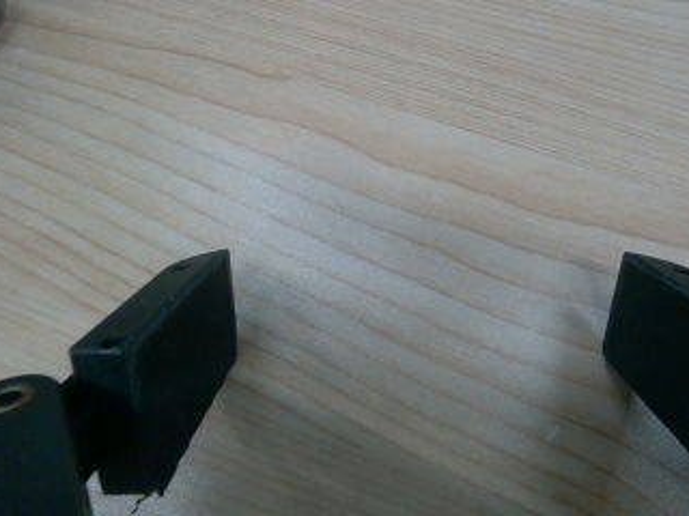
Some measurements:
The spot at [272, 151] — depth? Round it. 5 inches
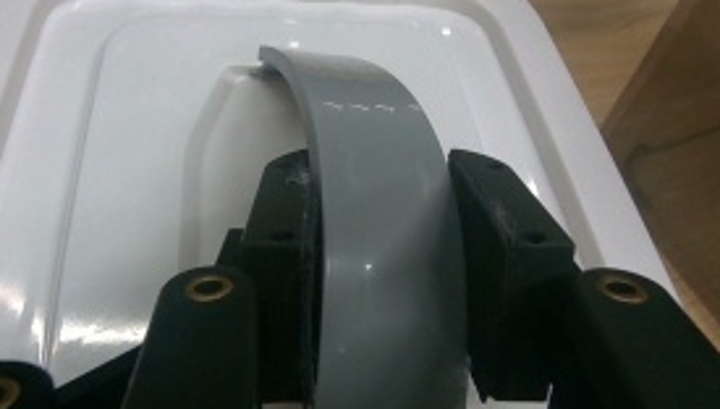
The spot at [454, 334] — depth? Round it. 3 inches
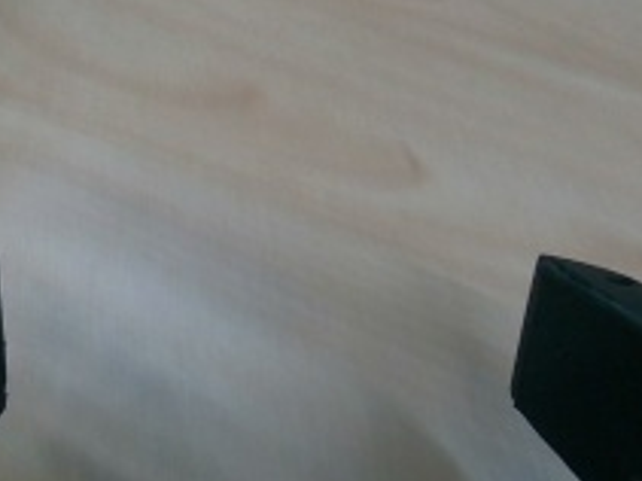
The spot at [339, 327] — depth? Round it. 5 inches
